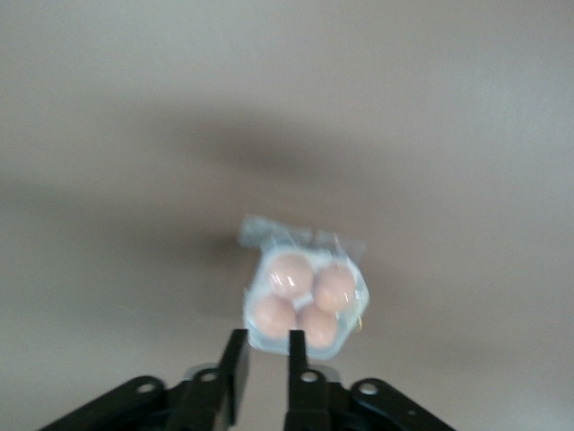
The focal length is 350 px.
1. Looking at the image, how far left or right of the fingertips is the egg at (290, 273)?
right: 1.0 cm
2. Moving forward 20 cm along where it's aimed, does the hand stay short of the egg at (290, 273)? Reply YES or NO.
NO
